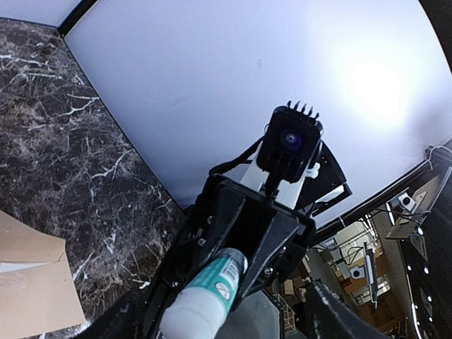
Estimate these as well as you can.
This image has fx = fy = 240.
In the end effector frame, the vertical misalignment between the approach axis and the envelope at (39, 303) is 15.3 centimeters down.
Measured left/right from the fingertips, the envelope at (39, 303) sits 23.0 centimeters left.
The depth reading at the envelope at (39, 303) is 21.4 centimeters.
